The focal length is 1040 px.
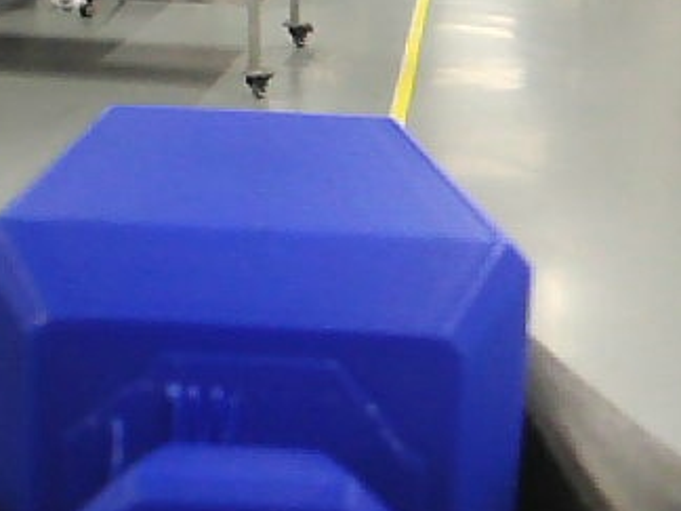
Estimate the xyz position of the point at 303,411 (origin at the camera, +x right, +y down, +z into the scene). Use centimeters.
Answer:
(-0.3, 1.1, 8.0)

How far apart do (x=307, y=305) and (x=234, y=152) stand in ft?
0.111

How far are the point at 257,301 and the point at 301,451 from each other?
0.037 ft

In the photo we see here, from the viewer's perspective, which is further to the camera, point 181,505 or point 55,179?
point 55,179

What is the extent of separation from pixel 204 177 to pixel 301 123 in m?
0.025

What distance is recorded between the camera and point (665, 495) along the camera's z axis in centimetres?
8.6

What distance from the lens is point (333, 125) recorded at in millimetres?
122

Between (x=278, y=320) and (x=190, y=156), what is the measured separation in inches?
1.33

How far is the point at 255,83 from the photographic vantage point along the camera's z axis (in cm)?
353.7

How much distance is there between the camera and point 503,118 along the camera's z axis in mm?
3454

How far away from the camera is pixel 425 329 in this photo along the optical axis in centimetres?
7.9

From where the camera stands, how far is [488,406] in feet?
0.282

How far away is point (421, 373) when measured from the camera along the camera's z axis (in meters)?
0.079

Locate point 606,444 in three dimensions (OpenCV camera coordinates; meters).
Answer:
(0.022, 0.016, 0.094)

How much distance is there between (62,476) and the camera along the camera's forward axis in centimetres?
8.1

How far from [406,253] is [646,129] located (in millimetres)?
3462

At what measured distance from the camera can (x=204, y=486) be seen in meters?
0.074

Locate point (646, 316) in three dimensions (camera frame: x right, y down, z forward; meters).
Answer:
(0.632, 0.120, 2.297)

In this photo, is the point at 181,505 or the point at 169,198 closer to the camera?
the point at 181,505
